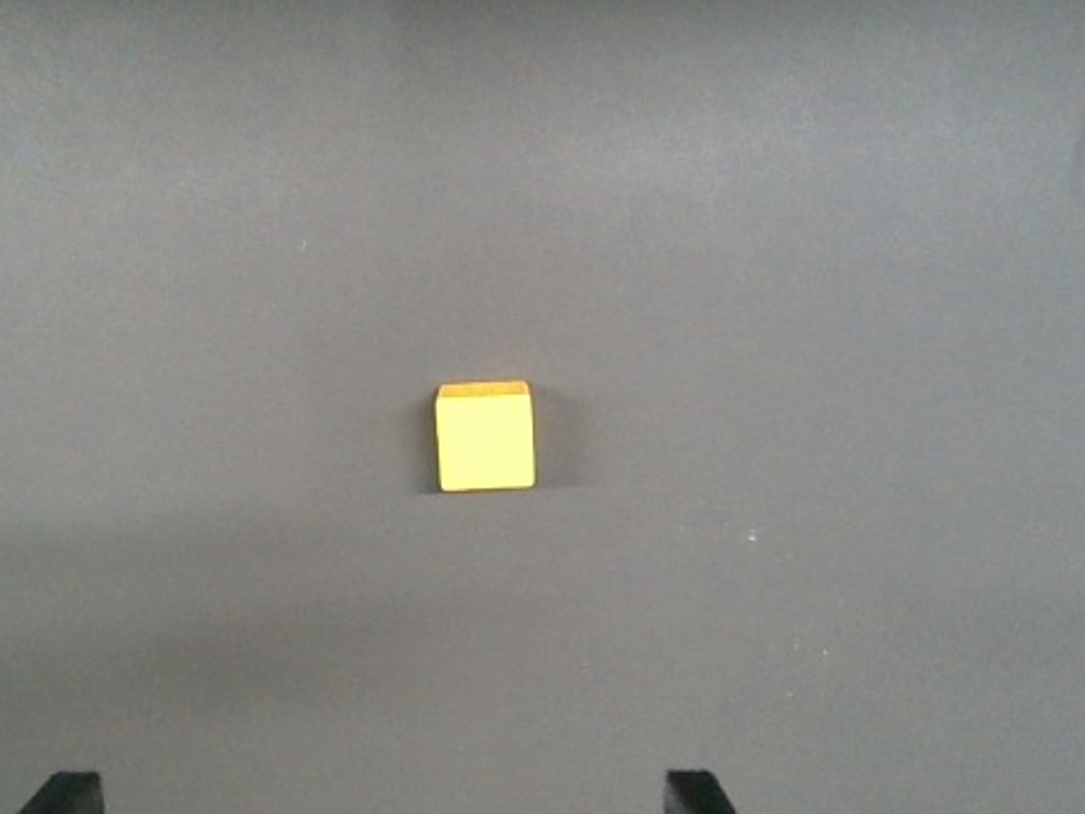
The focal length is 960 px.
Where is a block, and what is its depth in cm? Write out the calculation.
Position in the image: (484, 437)
Edge pixels: (432, 436), (536, 436)
Size in pixels = 536 - 432 = 104 px
Real size ≈ 5.4 cm
Depth = focal length × real size / size in pixels = 960 × 5.4 / 104 = 49.8 cm
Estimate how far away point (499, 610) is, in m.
0.580
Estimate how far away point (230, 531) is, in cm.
57.7
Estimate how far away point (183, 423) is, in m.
0.563
